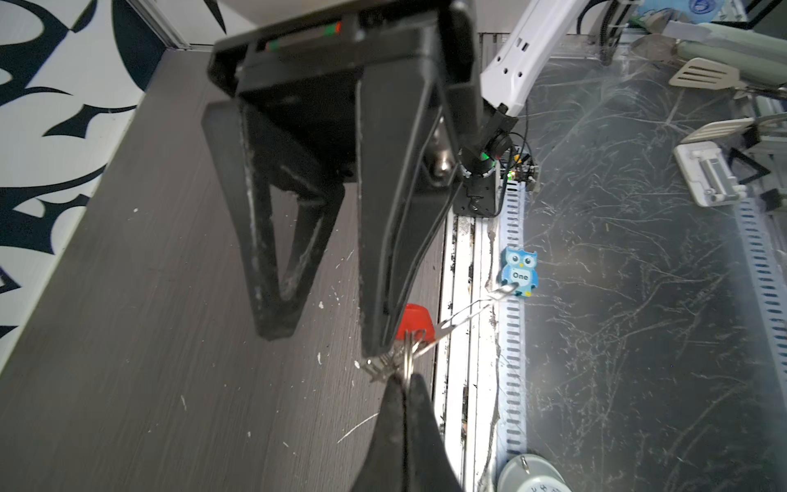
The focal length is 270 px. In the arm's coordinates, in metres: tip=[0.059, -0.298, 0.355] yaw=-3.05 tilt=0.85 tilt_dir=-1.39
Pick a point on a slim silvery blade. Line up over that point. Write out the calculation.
Slim silvery blade: at (464, 313)
Spot straight below the gripper: (401, 394)
Error right in the image ≈ 0.067 m
Error up in the image ≈ 0.068 m
Image right, in the arm's axes = (cos(yaw), sin(yaw)) = (cos(-3.05), sin(-3.05)) = (-0.996, -0.091)
Image up, in the arm's axes = (-sin(yaw), cos(yaw)) = (0.091, -0.996)
Move = error right · image right + error up · image up = 0.067 · (-0.996, -0.091) + 0.068 · (0.091, -0.996) = (-0.061, -0.074) m
Target = tip + move = (0.059, -0.298) + (-0.061, -0.074) = (-0.002, -0.372) m
Distance to move = √((-0.061)² + (-0.074)²) = 0.096 m
Lined up to begin with (within 0.02 m)? 0.096 ≥ 0.02, so no
